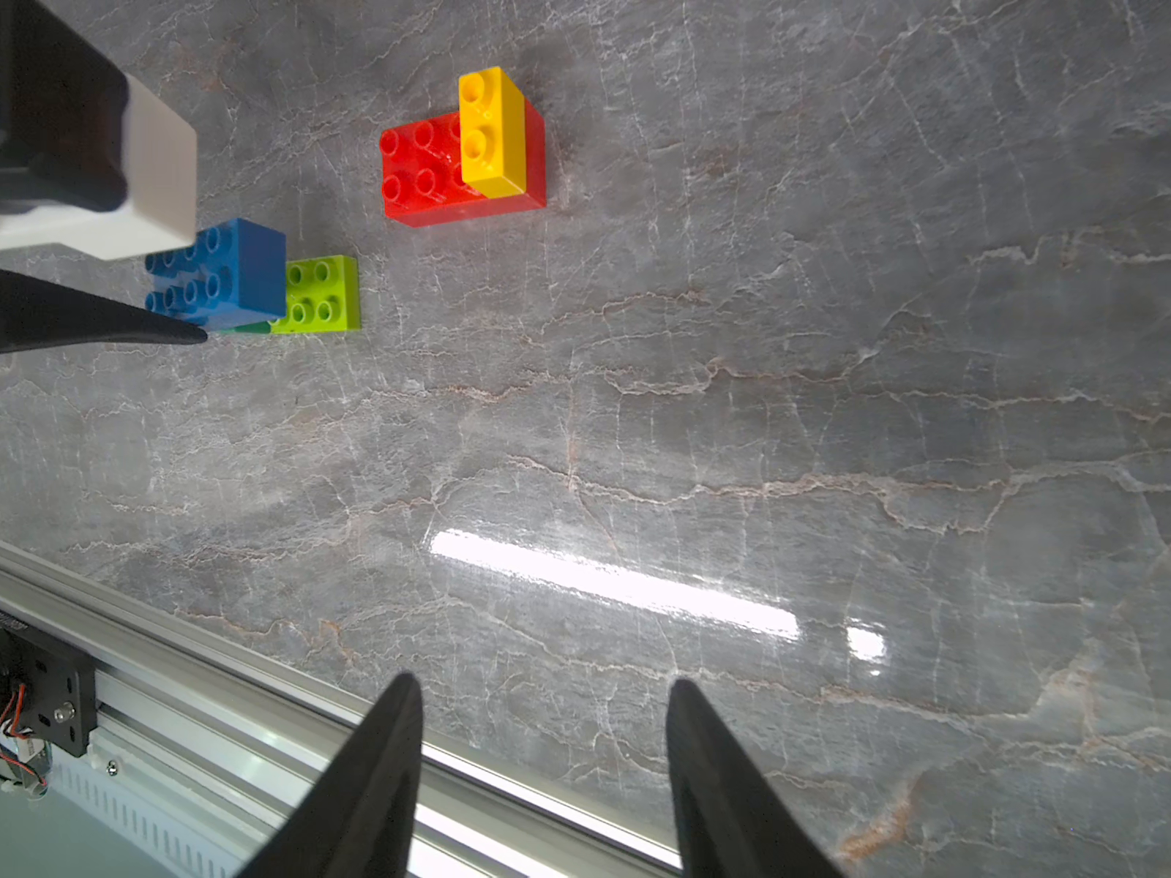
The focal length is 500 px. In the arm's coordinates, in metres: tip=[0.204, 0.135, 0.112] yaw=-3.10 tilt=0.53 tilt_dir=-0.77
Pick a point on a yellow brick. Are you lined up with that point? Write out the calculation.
Yellow brick: at (490, 99)
Spot straight below the gripper: (642, 542)
Gap right in the image ≈ -0.045 m
Gap up in the image ≈ 0.143 m
Image right, in the arm's axes = (cos(yaw), sin(yaw)) = (cos(-3.10), sin(-3.10)) = (-0.999, -0.042)
Image up, in the arm's axes = (-sin(yaw), cos(yaw)) = (0.042, -0.999)
Move = gap right × image right + gap up × image up = -0.045 × (-0.999, -0.042) + 0.143 × (0.042, -0.999) = (0.051, -0.141) m
New position = tip + move = (0.204, 0.135) + (0.051, -0.141) = (0.255, -0.006) m
Length of the move = √(0.051² + (-0.141)²) = 0.150 m
Lined up (within 0.02 m)? 0.150 ≥ 0.02, so no
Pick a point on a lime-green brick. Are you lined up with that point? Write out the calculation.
Lime-green brick: at (324, 303)
Spot straight below the gripper: (642, 542)
Gap right in the image ≈ -0.146 m
Gap up in the image ≈ 0.091 m
Image right, in the arm's axes = (cos(yaw), sin(yaw)) = (cos(-3.10), sin(-3.10)) = (-0.999, -0.042)
Image up, in the arm's axes = (-sin(yaw), cos(yaw)) = (0.042, -0.999)
Move = gap right × image right + gap up × image up = -0.146 × (-0.999, -0.042) + 0.091 × (0.042, -0.999) = (0.150, -0.085) m
New position = tip + move = (0.204, 0.135) + (0.150, -0.085) = (0.354, 0.050) m
Length of the move = √(0.150² + (-0.085)²) = 0.172 m
Lined up (within 0.02 m)? 0.172 ≥ 0.02, so no
